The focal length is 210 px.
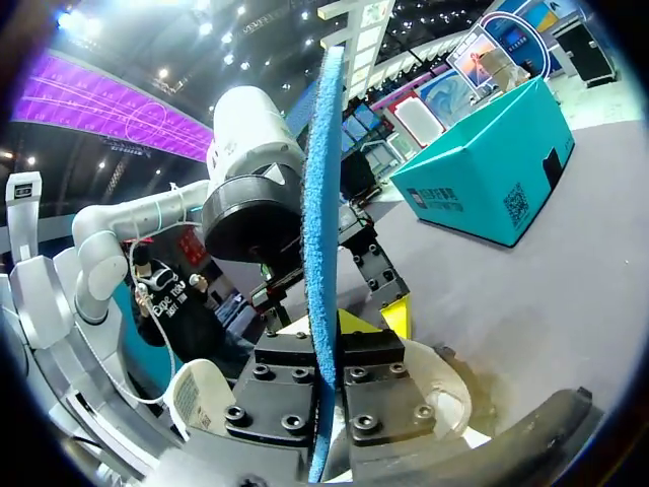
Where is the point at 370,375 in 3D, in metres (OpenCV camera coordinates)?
(0.015, 0.051, 0.064)

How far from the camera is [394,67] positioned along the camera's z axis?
20.505ft

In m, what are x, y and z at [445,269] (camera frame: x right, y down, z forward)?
(0.174, 0.054, 0.286)

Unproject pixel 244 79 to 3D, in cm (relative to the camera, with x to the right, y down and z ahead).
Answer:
(-250.1, -456.7, 483.3)

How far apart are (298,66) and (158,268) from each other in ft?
23.549

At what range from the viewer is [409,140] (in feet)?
21.296

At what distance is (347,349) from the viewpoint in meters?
0.074

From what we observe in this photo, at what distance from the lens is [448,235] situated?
1.179ft

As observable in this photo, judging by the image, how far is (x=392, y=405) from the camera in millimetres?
50

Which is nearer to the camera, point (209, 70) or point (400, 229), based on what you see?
point (400, 229)

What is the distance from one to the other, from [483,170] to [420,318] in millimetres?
193

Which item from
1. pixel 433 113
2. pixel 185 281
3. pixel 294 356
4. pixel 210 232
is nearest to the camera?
pixel 294 356

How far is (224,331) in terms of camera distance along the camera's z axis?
3.745 feet

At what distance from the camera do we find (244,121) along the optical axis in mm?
208

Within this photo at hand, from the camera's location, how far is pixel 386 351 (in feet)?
0.238

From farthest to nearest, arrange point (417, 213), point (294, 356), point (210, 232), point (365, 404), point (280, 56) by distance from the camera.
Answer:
point (280, 56), point (417, 213), point (210, 232), point (294, 356), point (365, 404)

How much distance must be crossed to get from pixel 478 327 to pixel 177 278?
1.406m

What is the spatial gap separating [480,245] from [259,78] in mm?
7217

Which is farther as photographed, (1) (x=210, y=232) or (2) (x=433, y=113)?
(2) (x=433, y=113)

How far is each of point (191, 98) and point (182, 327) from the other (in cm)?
621.9

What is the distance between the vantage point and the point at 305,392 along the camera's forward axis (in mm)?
57

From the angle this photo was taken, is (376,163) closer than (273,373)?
No

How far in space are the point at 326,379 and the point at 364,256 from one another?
3.67 inches
